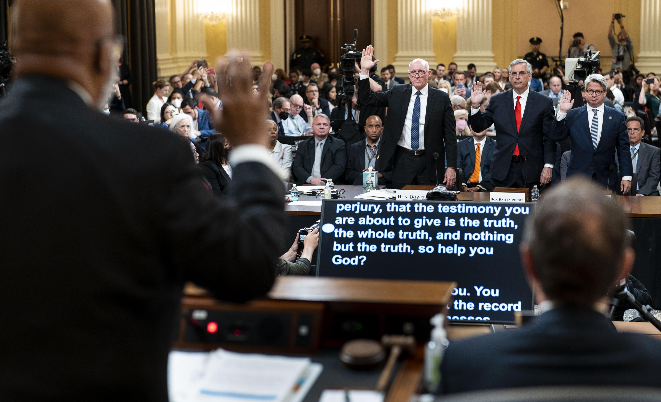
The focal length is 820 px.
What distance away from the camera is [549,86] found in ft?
37.9

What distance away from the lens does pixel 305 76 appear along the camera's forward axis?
14.6 meters

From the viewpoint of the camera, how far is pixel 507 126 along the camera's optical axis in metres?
6.59

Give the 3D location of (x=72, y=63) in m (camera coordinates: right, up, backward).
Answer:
(-0.39, 0.21, -1.24)

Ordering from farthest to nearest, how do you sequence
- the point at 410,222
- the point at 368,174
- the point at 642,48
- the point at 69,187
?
the point at 642,48 → the point at 368,174 → the point at 410,222 → the point at 69,187

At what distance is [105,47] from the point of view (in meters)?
1.27

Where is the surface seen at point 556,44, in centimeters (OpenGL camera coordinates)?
(422, 293, -1534)

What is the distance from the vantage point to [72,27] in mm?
1220

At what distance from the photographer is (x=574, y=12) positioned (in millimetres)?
15276

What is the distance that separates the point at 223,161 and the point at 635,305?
10.6ft

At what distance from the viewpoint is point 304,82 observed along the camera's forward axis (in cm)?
1392

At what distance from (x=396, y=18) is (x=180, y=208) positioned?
14578 mm

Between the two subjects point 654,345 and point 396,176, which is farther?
point 396,176

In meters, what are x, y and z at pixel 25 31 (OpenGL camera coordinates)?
(-0.46, 0.25, -1.23)

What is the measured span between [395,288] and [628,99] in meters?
12.9

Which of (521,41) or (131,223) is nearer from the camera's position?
(131,223)

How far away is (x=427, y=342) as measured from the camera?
5.56 ft

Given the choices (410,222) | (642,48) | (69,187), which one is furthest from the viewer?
(642,48)

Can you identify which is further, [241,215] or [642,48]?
[642,48]

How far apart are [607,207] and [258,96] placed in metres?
0.61

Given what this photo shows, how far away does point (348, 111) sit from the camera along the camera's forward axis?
299 inches

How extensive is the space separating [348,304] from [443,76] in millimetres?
12434

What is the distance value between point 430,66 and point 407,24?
0.95 metres
